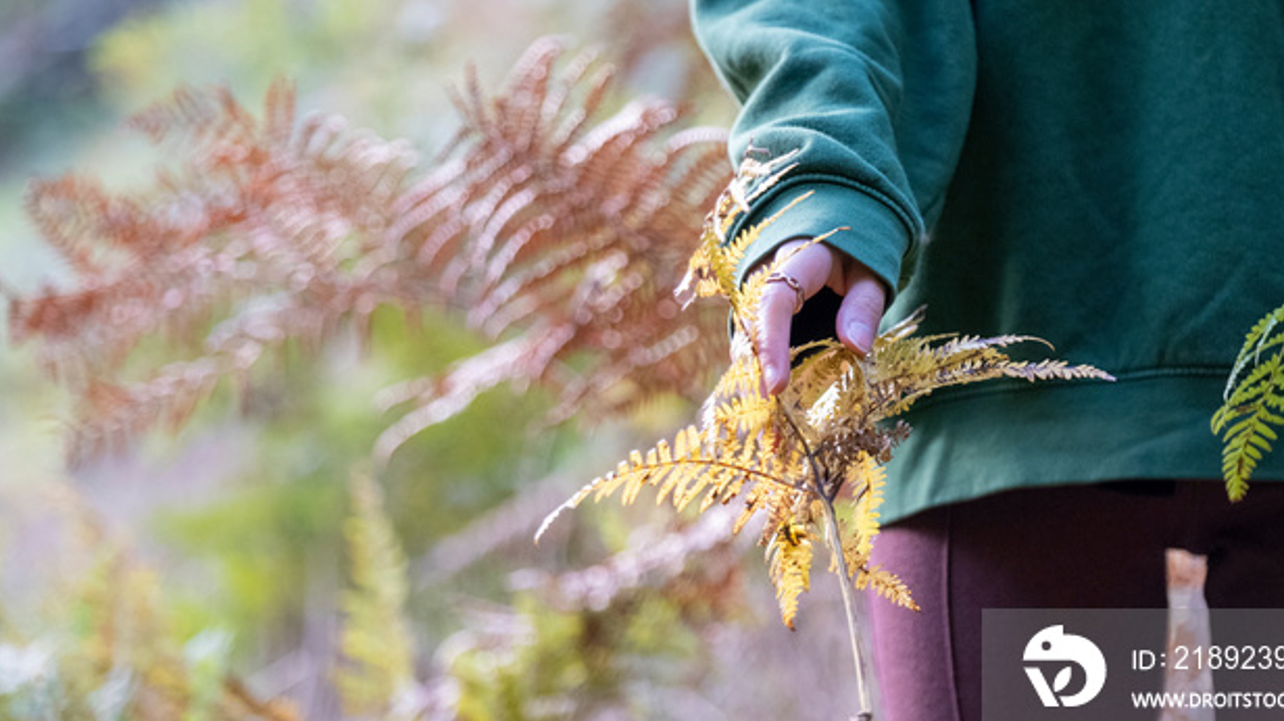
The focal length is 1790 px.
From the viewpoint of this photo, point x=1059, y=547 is 101.6 cm away.
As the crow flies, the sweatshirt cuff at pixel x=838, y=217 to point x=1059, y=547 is 25.3 cm.
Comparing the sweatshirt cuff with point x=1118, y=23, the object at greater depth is point x=1118, y=23.
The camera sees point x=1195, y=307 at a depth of 98.5 cm.
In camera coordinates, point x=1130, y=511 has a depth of 100.9 cm.
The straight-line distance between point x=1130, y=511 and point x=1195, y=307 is 12.0 cm.
